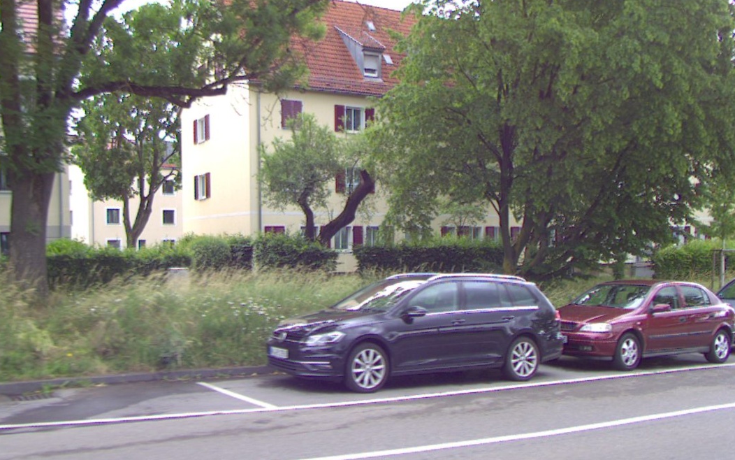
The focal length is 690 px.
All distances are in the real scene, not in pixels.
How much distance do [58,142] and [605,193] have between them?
52.2 ft

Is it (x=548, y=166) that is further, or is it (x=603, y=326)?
(x=548, y=166)

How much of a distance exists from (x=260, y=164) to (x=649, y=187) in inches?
540

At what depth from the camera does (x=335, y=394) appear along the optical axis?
8.13m

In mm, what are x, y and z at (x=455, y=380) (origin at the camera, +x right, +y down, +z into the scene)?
(1159, 1957, 9405)

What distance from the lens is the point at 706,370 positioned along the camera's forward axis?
1132 centimetres

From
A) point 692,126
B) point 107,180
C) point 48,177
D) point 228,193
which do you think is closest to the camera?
point 48,177

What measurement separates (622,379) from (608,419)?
9.57 feet

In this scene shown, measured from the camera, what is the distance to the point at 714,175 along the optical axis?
80.8 ft

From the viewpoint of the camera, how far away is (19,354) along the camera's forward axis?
27.3 feet

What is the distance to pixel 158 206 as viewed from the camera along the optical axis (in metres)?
64.9

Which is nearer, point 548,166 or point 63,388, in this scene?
point 63,388

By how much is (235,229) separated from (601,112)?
64.2ft

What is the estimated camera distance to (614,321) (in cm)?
1156

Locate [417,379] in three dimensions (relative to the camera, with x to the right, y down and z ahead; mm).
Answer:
(640, 1920, 9204)

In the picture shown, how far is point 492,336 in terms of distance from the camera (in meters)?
9.95

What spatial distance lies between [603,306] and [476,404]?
15.9 ft

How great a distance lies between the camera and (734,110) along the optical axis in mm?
18015

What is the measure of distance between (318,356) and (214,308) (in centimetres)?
307

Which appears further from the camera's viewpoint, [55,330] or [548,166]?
[548,166]

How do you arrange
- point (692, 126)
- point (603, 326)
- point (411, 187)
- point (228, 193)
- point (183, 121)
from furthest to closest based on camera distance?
1. point (183, 121)
2. point (228, 193)
3. point (411, 187)
4. point (692, 126)
5. point (603, 326)

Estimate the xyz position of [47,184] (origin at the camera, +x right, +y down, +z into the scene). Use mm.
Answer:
(-7120, -990, 14624)

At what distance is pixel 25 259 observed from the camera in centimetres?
1400
